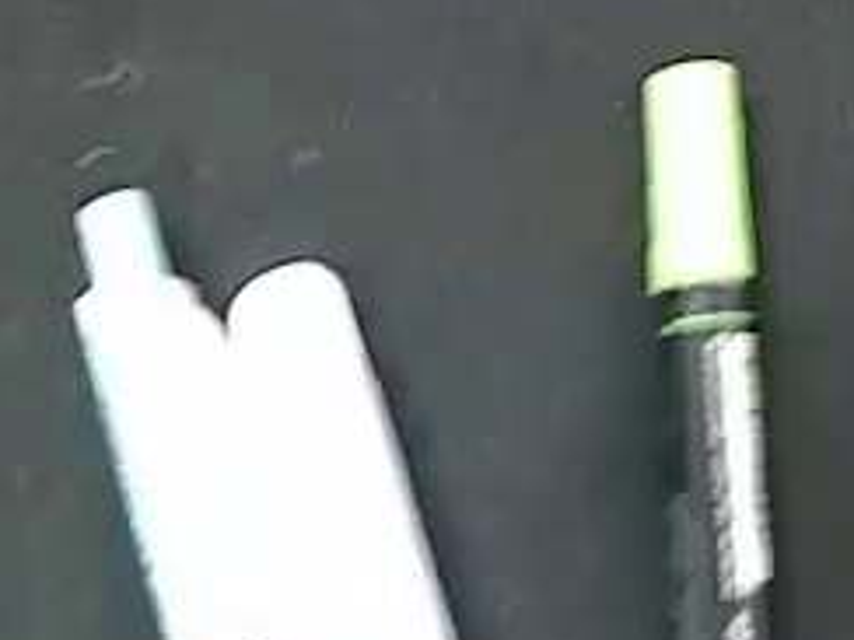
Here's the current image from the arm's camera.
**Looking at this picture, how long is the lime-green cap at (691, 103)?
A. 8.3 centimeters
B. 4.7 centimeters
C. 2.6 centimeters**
C. 2.6 centimeters

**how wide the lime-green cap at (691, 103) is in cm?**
1.1 centimeters

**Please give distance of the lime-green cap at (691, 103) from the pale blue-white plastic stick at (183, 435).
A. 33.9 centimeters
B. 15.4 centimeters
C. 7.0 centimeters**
C. 7.0 centimeters

